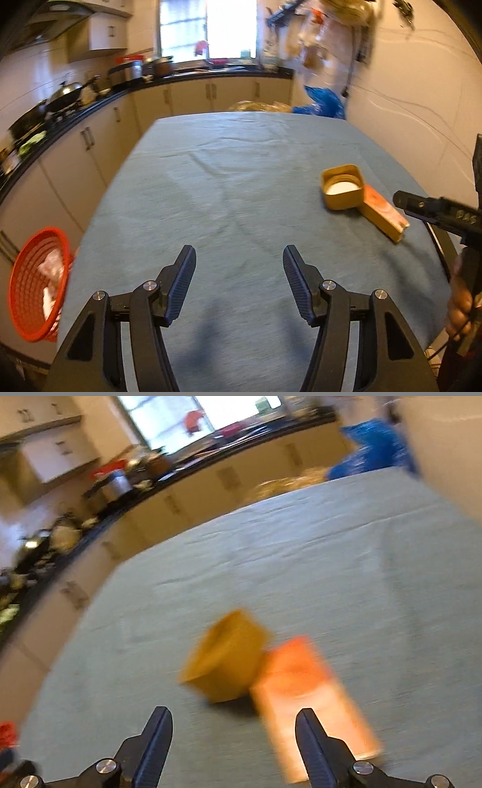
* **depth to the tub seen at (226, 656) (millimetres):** 170
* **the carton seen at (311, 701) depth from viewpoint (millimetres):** 151
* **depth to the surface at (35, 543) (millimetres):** 1176
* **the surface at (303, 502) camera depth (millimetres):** 467
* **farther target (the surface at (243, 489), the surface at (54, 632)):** surface at (243, 489)
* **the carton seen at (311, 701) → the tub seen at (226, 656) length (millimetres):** 60
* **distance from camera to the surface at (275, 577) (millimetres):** 316
